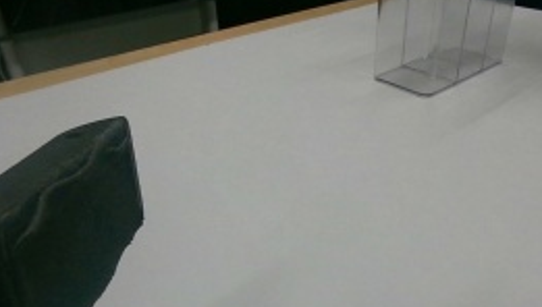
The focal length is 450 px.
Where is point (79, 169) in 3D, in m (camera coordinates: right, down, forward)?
(-0.029, 0.002, 0.074)

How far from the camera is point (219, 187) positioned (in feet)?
0.874

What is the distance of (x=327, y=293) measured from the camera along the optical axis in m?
0.192

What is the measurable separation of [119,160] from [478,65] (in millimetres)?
385

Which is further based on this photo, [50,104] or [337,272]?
[50,104]

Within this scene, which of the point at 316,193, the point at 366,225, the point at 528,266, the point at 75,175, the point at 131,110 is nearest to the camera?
the point at 75,175

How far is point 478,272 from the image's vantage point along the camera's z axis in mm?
194

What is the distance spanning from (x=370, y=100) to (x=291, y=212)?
157 mm

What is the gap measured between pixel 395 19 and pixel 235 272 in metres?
0.250

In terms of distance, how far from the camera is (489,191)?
24.5cm

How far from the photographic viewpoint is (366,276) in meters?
0.198

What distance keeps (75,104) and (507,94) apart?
1.165 ft

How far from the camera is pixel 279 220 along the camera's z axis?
0.776 ft

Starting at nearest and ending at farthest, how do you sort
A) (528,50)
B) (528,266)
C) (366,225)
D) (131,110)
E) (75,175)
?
1. (75,175)
2. (528,266)
3. (366,225)
4. (131,110)
5. (528,50)

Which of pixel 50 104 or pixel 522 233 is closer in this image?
pixel 522 233

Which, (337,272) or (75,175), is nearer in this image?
(75,175)

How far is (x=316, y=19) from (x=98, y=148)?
550 millimetres

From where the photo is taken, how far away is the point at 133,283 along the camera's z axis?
20.6 cm

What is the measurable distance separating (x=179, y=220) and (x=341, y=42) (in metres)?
0.332

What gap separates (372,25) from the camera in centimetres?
55.7

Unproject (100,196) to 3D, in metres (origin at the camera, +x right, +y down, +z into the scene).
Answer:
(-0.028, 0.007, 0.078)

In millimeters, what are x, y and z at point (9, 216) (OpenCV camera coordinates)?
(-32, 8, 60)

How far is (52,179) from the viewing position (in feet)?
0.225
